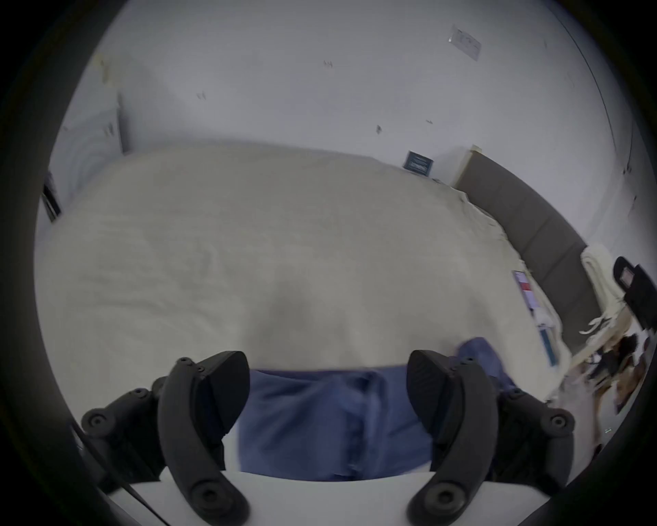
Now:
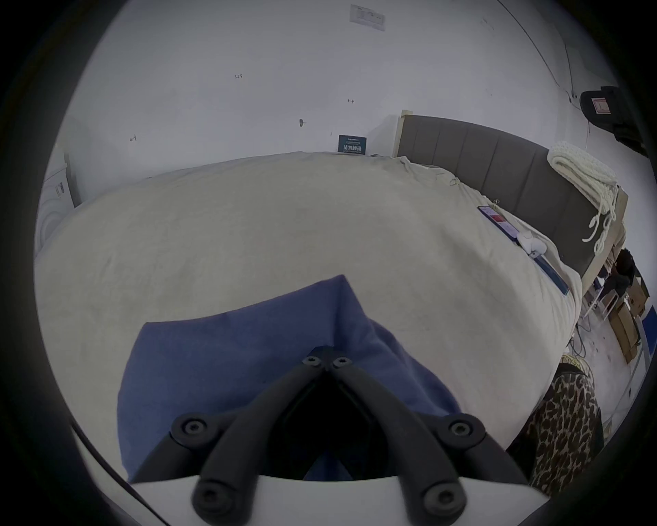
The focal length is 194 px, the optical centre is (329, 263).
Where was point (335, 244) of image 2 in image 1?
[418, 297]
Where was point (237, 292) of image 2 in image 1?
[360, 328]
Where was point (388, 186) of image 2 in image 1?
[451, 235]
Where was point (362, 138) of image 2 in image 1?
[430, 160]
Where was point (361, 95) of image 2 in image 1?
[441, 119]
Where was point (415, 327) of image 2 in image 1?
hidden
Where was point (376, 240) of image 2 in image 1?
[442, 298]
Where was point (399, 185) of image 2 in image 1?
[459, 235]
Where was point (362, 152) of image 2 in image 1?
[426, 173]
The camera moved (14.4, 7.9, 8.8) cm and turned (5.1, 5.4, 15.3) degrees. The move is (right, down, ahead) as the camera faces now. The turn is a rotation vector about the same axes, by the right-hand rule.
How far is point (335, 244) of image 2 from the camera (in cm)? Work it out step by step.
In image 1: (418, 297)
Lens distortion: too large to triangulate
Depth by eye ≈ 26.6 cm
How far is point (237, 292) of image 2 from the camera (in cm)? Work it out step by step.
In image 1: (360, 328)
Lens distortion: too large to triangulate
Depth by eye ≈ 18.6 cm
